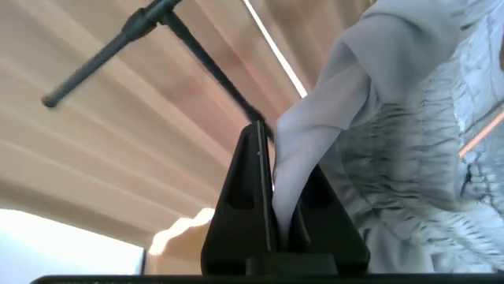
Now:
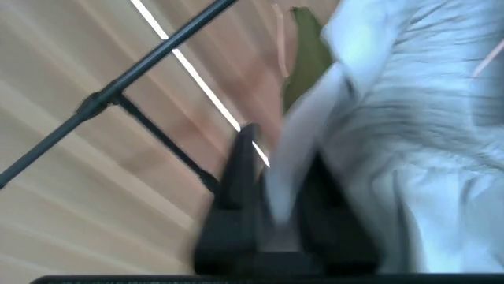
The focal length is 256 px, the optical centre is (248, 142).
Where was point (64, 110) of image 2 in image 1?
[104, 30]
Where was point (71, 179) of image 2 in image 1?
[114, 104]
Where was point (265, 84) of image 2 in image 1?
[321, 10]
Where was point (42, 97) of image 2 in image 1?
[82, 15]
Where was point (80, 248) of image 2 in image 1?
[125, 169]
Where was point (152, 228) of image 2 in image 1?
[189, 157]
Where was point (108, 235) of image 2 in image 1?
[149, 160]
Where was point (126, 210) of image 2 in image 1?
[165, 138]
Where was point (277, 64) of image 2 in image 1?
out of view
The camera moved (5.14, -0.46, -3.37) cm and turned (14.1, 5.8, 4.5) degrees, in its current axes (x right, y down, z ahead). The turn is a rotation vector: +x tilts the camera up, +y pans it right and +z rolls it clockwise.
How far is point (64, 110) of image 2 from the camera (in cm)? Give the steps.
In image 1: (104, 30)
Lens distortion: small
Corrected for the turn = (104, 30) rotated by (-14.1, -5.8, -4.5) degrees = (73, 107)
Parallax in x = 73 - 64 = 9 px, too small to triangulate
Estimated depth ≈ 69.2 cm
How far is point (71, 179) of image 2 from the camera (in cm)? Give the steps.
In image 1: (114, 104)
Lens distortion: small
Corrected for the turn = (114, 104) rotated by (-14.1, -5.8, -4.5) degrees = (79, 179)
Parallax in x = 79 - 71 = 8 px, too small to triangulate
Estimated depth ≈ 82.8 cm
